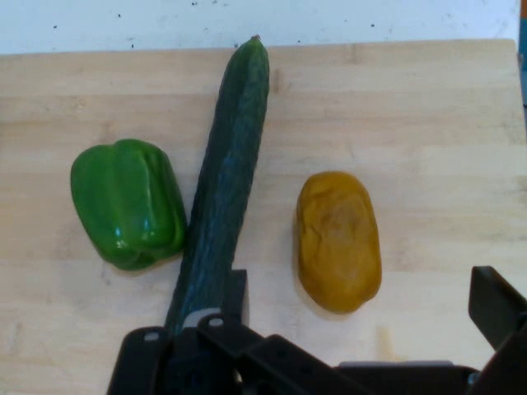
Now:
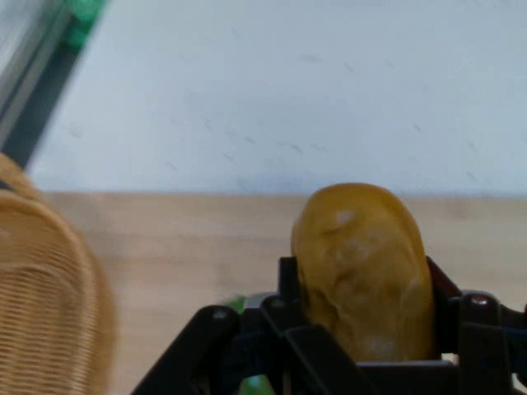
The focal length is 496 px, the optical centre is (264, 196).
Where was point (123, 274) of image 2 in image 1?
[1, 141]
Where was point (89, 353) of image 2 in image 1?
out of view
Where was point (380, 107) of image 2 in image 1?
out of view
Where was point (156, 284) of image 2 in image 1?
[37, 150]
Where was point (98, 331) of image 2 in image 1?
out of view
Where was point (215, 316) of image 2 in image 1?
on the gripper
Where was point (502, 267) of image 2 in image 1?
[393, 116]
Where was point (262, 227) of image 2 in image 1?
[151, 87]
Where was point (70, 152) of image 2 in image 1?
out of view
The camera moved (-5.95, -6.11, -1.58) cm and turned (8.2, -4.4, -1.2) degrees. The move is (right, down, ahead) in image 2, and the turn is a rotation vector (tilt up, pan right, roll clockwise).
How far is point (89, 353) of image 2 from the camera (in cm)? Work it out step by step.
In image 1: out of view, so can't triangulate
Estimated depth ≈ 39.0 cm
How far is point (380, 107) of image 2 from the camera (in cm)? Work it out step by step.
In image 1: out of view, so can't triangulate
Estimated depth ≈ 50.9 cm
